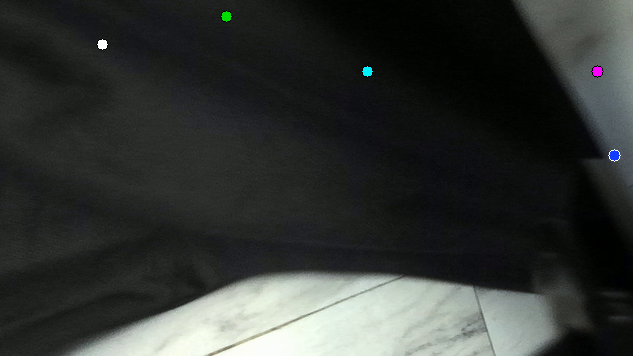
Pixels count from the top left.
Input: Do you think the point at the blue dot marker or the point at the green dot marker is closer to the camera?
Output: The point at the green dot marker.
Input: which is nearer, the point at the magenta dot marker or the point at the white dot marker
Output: The point at the white dot marker.
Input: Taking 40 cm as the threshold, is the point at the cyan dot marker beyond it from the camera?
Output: No.
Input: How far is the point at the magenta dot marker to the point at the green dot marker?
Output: 13.9 cm.
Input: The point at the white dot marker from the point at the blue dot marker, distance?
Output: 18.6 cm.
